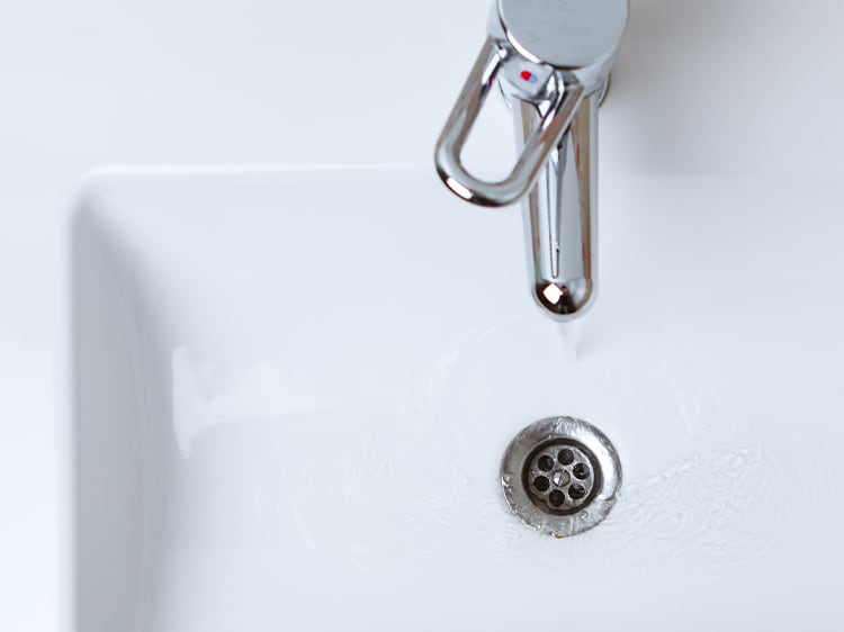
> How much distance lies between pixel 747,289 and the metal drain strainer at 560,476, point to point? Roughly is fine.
~0.14 metres
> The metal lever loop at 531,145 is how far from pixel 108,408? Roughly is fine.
Approximately 0.26 metres.
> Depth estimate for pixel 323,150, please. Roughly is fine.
It's 0.74 metres away.
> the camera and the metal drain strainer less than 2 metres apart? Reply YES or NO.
YES.
